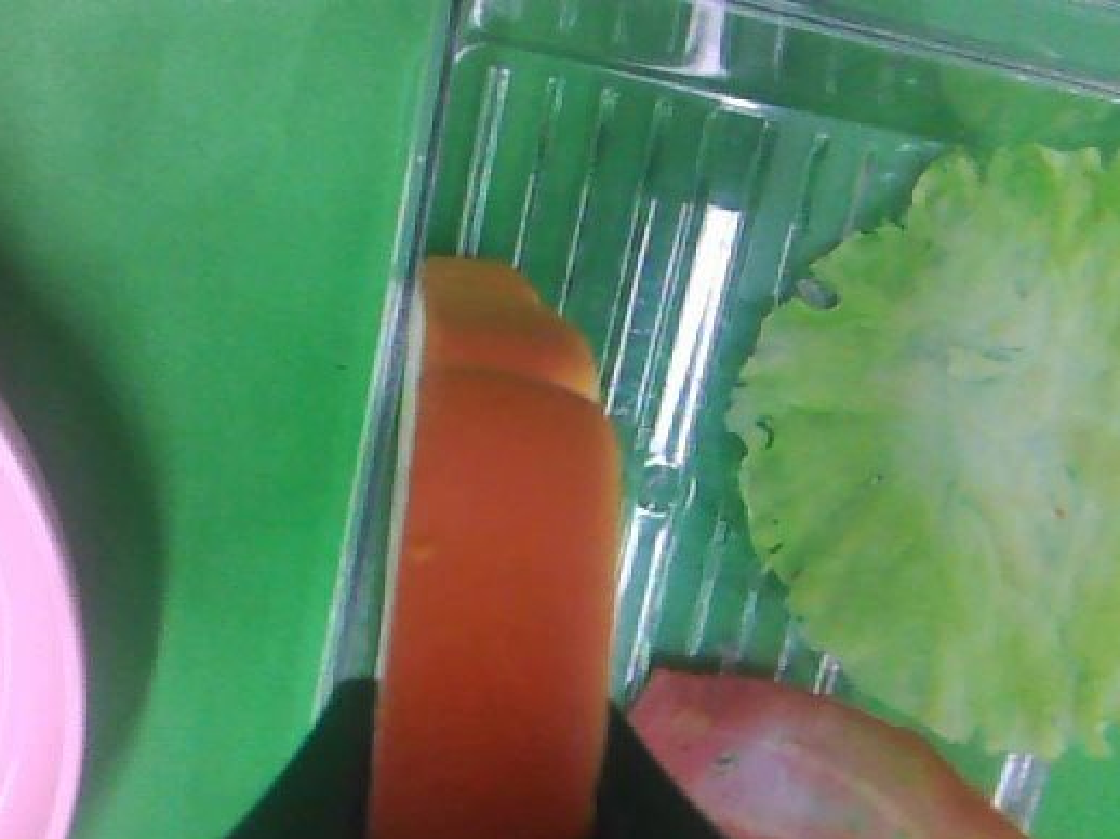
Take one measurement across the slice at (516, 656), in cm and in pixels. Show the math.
Real size ≈ 1.8 cm
Opposite edges: (386, 645), (608, 664)
Size in the image = √((608 − 386)² + (664 − 645)²) = 223 px
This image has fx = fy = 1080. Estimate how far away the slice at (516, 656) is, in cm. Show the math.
Distance = focal length × real size / size in the image = 1080 × 1.8 / 223 = 8.7 cm
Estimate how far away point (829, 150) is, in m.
0.217
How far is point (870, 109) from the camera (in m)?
0.216
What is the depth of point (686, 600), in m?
0.236
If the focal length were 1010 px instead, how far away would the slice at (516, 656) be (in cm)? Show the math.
Distance = focal length × real size / size in the image = 1010 × 1.8 / 223 = 8.2 cm
